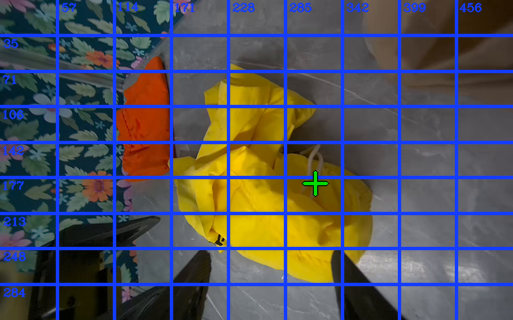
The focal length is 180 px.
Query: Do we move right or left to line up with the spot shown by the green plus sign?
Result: right
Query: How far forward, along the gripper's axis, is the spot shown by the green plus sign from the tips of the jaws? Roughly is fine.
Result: 0.09 metres
